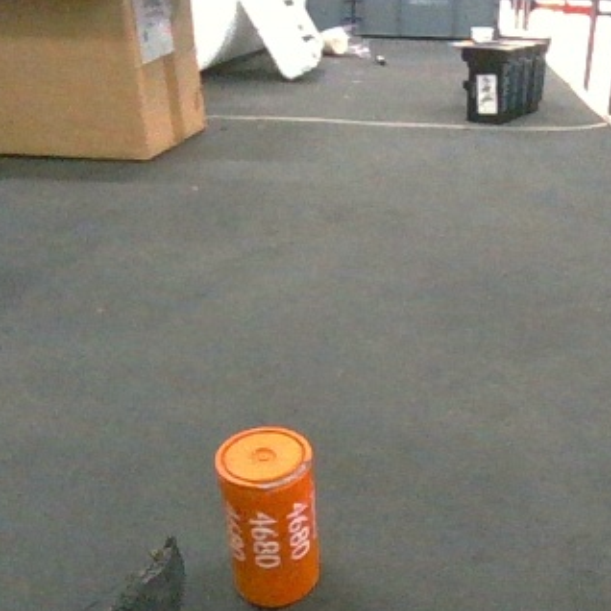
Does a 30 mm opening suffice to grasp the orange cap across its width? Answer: no
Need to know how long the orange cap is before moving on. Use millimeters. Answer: 92 mm
